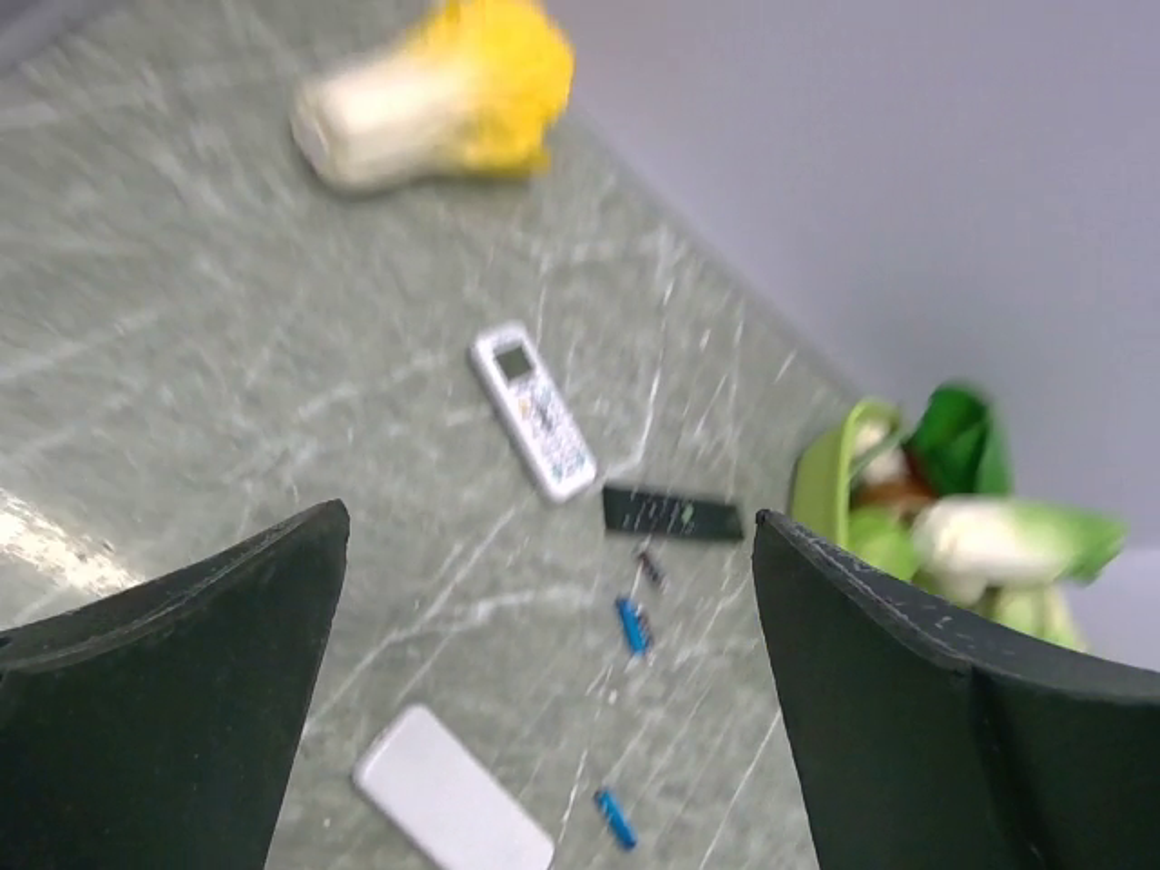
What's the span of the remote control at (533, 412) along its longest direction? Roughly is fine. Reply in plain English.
About 13 centimeters, I think.

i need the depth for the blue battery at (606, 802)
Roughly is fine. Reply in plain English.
It's about 48 centimeters away.

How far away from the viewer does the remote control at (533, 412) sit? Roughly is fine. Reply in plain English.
Close to 52 centimeters.

